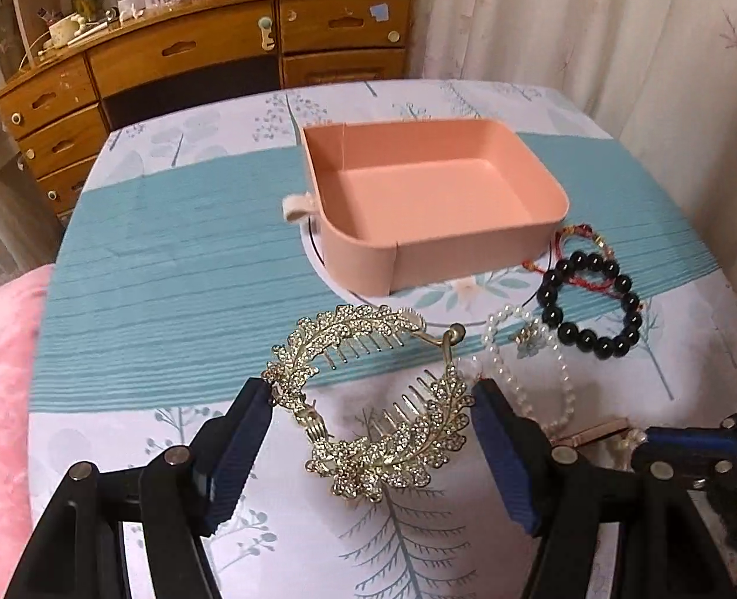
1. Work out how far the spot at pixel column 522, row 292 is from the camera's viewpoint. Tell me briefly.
Depth: 24.7 centimeters.
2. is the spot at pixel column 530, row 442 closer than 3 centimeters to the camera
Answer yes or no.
No.
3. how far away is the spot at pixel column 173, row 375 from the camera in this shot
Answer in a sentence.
It's about 19.9 centimeters away.
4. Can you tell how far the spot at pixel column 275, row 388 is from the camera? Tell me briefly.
Depth: 12.7 centimeters.
